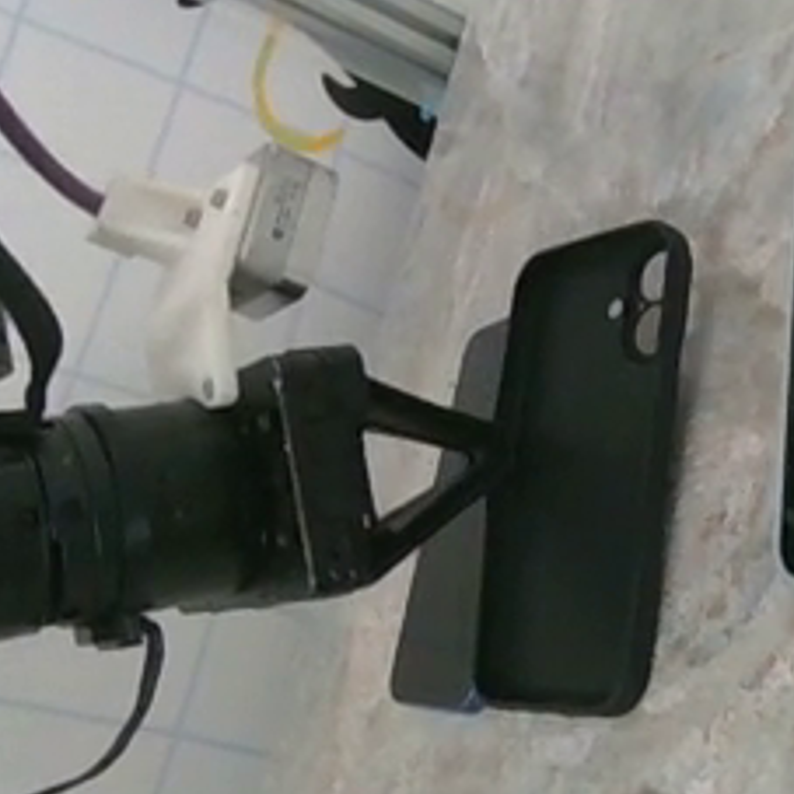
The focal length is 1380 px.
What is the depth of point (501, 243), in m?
0.578
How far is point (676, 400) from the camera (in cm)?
41.8
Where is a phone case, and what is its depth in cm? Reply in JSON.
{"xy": [589, 403], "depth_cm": 45.0}
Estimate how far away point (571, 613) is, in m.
0.418
